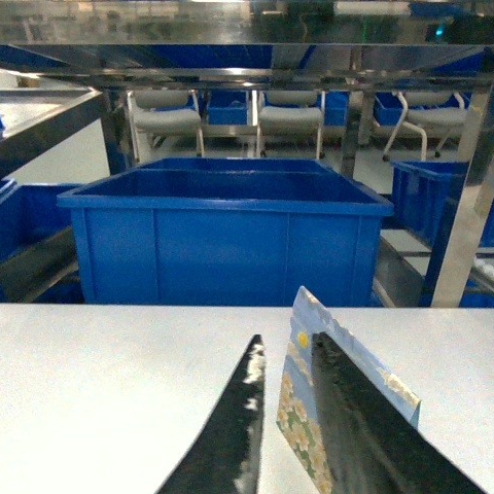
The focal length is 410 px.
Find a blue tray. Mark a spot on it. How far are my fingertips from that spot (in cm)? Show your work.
Where the fingertips would meet: at (289, 349), depth ~ 10.0 cm
Blue tray: at (176, 237), depth ~ 59.6 cm
Ahead = object depth - fingertip depth = 59.6 - 10.0 = 49.6 cm
Right of the fingertips ~ -11.9 cm
Down from the fingertips ~ -5.0 cm
Straight-line distance = sqrt(ahead**2 + right**2 + down**2) = sqrt(49.6**2 + (-11.9)**2 + (-5.0)**2) = 51.3 cm
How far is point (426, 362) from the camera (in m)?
0.466
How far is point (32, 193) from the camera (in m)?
1.426
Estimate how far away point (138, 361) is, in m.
0.470
